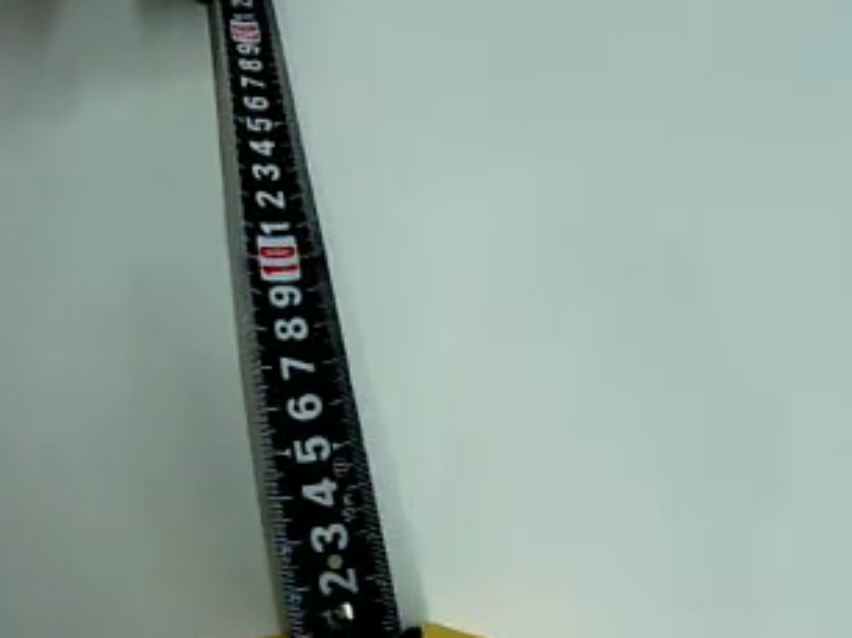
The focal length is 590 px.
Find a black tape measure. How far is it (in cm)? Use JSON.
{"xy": [323, 517], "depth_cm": 11.6}
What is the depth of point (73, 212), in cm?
17.4
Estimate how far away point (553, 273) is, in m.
0.155
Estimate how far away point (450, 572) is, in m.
0.131
